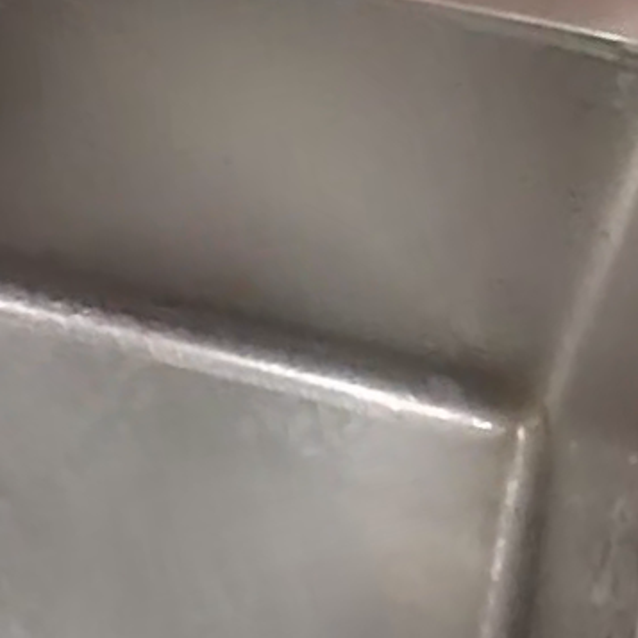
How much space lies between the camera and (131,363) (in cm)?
53.6

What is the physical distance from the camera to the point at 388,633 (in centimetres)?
48.6

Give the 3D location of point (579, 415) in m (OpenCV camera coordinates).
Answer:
(0.107, 0.039, 0.489)

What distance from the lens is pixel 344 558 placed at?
0.50m

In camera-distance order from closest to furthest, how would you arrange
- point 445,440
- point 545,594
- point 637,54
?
point 637,54 < point 545,594 < point 445,440

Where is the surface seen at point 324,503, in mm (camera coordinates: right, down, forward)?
(2, 80, 516)

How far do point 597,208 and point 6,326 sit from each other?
293mm

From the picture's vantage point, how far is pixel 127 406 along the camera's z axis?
0.53 meters

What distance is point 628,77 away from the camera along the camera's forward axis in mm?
326

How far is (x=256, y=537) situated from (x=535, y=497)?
120 millimetres

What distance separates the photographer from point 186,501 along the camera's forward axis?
0.52m

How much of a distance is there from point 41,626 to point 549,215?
272 millimetres

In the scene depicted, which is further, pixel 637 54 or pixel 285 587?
pixel 285 587

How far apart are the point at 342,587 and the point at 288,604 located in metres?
0.02

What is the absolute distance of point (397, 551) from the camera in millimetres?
502

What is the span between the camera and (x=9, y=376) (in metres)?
0.54

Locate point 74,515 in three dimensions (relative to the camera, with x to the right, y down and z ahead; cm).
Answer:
(-10.7, 8.6, 51.6)

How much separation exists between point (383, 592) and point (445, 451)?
6.7cm

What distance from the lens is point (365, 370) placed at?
1.733 ft

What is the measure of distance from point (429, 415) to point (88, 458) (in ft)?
0.50

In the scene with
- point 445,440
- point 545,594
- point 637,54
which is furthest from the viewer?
point 445,440

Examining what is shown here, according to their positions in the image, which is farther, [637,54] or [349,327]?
[349,327]
